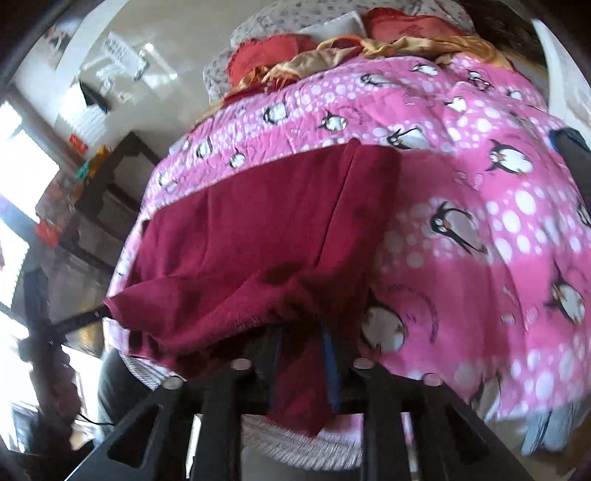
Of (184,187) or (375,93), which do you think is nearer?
(375,93)

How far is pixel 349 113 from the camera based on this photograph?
0.877 ft

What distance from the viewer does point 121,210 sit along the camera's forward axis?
190.1 cm

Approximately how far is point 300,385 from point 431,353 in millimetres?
84

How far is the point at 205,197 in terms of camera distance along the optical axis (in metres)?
0.26

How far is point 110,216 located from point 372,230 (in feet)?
8.68

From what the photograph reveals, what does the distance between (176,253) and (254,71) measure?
0.73 meters

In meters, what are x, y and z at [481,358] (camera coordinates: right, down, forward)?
(0.121, 0.062, 0.103)

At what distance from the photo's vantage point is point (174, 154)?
51.5 cm

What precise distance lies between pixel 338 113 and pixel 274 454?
0.40 meters

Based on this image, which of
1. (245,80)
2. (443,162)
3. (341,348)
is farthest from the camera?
(245,80)

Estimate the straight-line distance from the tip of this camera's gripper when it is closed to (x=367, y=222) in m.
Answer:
0.09

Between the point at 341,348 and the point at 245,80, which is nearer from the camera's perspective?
the point at 341,348

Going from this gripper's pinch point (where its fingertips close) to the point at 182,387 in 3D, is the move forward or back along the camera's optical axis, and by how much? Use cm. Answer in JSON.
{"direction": "back", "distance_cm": 6.5}

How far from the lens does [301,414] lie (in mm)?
116

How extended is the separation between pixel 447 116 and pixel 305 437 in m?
0.37

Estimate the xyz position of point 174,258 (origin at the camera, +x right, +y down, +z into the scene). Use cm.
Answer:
(-15.0, -0.6, 25.5)

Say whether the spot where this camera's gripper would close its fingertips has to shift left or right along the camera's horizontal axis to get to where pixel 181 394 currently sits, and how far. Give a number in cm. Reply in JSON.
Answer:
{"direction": "left", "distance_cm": 4.0}

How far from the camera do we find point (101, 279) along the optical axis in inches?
64.67

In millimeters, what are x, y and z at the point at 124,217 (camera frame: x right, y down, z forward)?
(-1886, -496, 1946)

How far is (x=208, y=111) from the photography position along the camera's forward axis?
0.48 meters

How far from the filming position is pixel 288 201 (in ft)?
0.67

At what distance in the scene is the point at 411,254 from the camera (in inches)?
6.42

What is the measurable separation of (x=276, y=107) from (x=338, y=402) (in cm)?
43.2

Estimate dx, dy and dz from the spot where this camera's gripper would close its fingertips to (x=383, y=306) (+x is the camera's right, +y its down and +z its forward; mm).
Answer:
(62, -6, 25)

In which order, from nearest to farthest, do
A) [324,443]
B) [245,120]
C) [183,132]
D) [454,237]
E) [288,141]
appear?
[324,443]
[454,237]
[288,141]
[245,120]
[183,132]

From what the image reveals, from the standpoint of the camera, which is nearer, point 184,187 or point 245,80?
point 184,187
